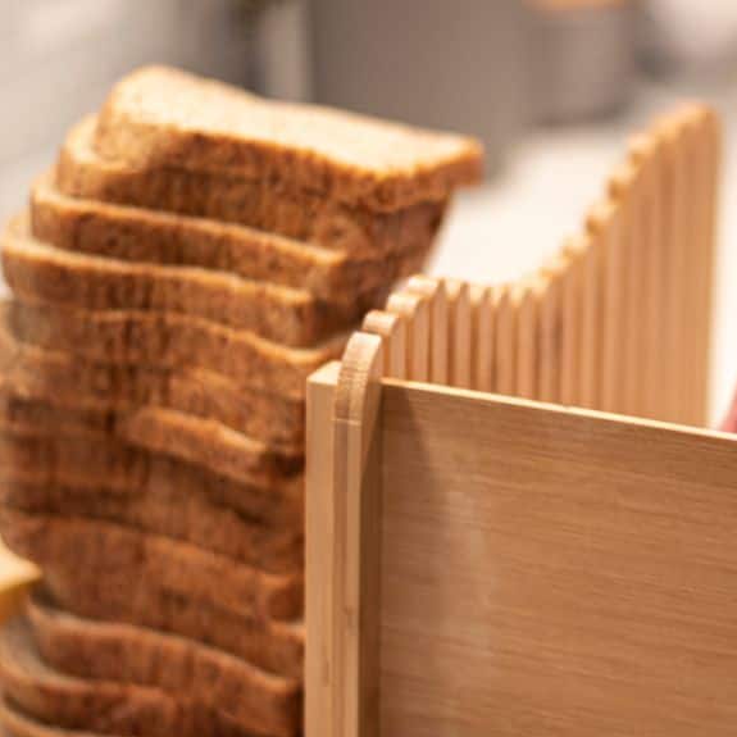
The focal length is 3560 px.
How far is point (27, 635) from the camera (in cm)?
93.8
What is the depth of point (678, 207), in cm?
98.2
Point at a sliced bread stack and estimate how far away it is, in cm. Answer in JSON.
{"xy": [181, 413], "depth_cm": 88.3}
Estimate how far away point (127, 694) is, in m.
0.908
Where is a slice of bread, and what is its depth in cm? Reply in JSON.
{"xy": [213, 245], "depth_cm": 87.4}
